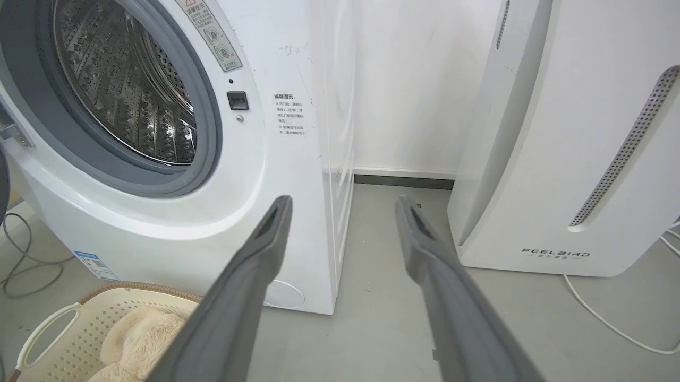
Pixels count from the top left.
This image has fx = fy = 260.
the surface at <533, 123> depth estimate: 402 mm
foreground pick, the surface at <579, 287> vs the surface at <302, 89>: the surface at <302, 89>
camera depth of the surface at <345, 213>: 667 mm
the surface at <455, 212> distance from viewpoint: 709 mm
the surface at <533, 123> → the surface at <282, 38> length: 390 mm
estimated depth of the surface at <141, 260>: 539 mm
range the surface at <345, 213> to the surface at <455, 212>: 302 mm
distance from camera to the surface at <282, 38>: 245 mm
